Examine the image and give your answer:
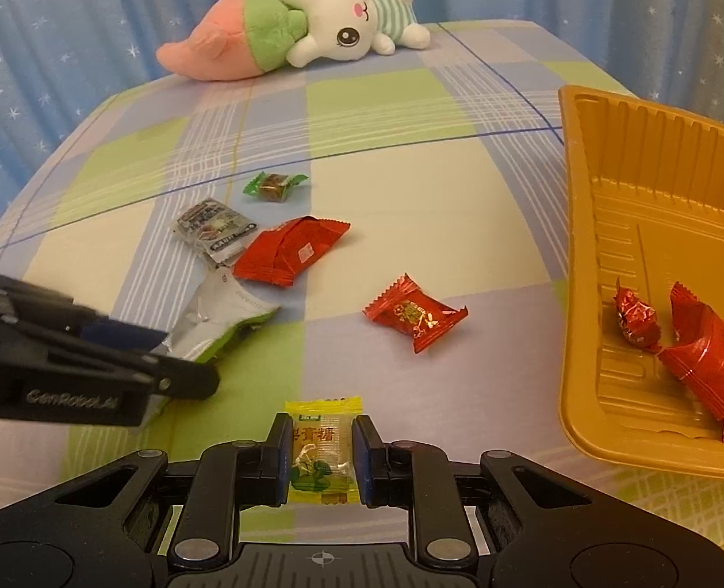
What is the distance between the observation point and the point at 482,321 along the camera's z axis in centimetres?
22.8

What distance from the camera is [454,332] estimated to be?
8.90 inches

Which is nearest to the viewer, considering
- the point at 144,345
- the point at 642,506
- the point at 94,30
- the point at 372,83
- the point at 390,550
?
the point at 390,550

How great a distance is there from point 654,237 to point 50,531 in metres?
0.331

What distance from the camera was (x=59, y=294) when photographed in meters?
0.190

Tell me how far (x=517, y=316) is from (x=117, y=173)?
43.2cm

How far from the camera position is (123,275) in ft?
0.982

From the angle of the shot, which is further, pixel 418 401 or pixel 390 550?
pixel 418 401

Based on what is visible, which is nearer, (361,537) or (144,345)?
(361,537)

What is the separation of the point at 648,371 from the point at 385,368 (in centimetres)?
14.4

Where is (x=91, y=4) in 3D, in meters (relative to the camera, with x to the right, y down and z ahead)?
(-0.482, -0.560, 0.552)

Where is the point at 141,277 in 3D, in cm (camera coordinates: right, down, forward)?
(-16.4, -1.4, 29.3)

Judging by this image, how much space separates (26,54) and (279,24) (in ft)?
2.035

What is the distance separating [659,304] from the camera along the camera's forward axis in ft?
0.701

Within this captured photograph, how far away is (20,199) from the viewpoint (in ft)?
1.474

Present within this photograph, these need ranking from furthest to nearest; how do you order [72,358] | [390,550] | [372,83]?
[372,83] → [72,358] → [390,550]

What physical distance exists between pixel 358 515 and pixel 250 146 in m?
0.341

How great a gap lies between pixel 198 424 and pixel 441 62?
0.481 meters

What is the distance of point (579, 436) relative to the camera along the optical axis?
116mm

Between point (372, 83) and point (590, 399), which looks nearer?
point (590, 399)

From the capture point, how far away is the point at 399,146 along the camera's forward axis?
35.2cm

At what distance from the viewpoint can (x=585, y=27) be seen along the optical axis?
69.4 centimetres

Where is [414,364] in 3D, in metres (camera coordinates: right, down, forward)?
(0.027, 0.035, 0.217)
